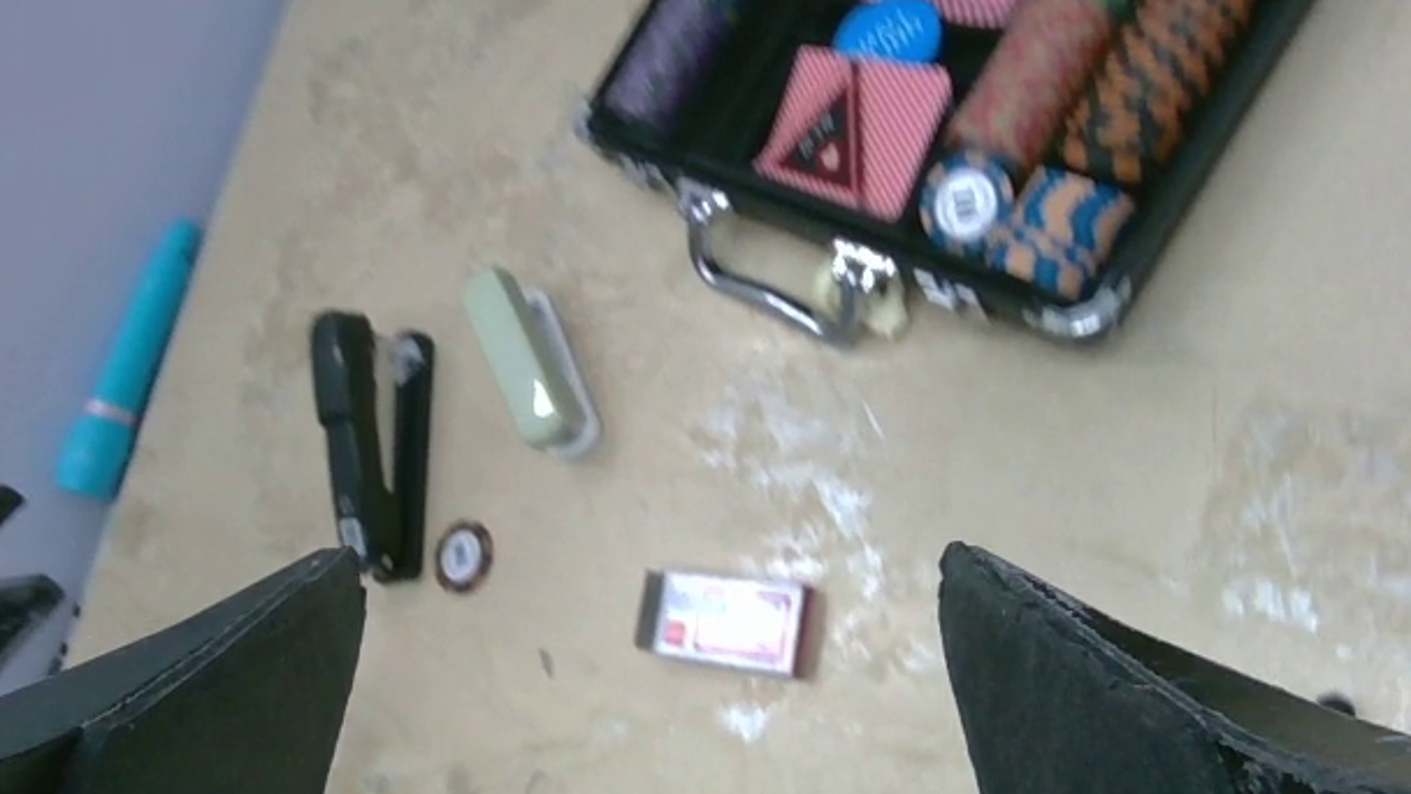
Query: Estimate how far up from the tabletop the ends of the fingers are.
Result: 27.1 centimetres
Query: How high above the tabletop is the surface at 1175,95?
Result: 3.8 centimetres
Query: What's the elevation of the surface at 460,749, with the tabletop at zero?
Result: 0.0 centimetres
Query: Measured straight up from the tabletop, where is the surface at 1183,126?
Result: 3.1 centimetres
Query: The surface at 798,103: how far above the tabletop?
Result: 2.1 centimetres
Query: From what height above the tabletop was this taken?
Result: 39.6 centimetres
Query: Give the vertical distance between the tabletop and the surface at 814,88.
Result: 2.5 centimetres
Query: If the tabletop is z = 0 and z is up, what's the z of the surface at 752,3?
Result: 2.0 centimetres
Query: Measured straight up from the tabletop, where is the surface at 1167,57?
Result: 4.2 centimetres
